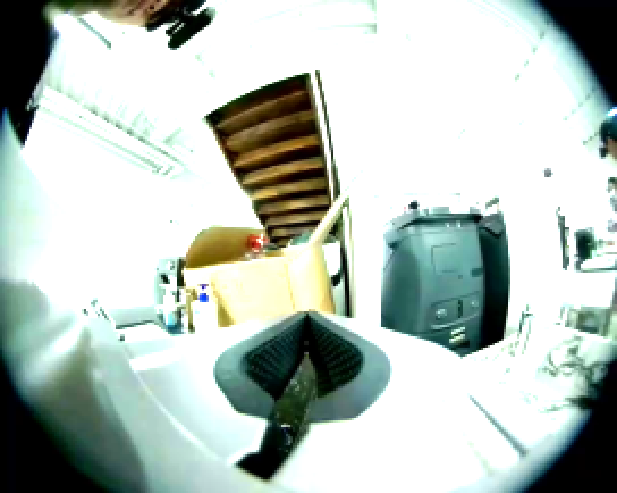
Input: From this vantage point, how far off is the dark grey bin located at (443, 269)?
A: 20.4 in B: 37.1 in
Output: A
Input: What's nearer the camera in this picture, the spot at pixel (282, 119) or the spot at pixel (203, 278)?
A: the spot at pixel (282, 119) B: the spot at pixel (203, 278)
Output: B
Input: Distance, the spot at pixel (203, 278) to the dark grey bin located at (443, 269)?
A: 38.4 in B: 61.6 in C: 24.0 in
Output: A
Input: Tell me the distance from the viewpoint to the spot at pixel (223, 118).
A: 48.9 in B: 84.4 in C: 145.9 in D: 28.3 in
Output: A
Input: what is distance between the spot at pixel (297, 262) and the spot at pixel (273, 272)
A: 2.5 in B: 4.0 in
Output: A
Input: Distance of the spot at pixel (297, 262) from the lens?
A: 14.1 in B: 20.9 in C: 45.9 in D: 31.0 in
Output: A
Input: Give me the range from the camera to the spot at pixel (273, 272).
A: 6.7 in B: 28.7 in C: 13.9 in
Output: C
